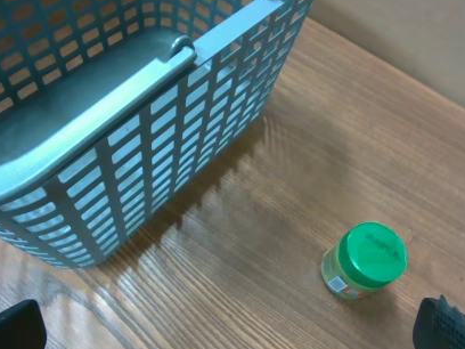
* **true width of the jar at (x=365, y=261):** 5.9 cm.
* **longest side of the jar at (x=365, y=261):** 9.8 cm.
* **the jar at (x=365, y=261) depth estimate:** 37.5 cm.
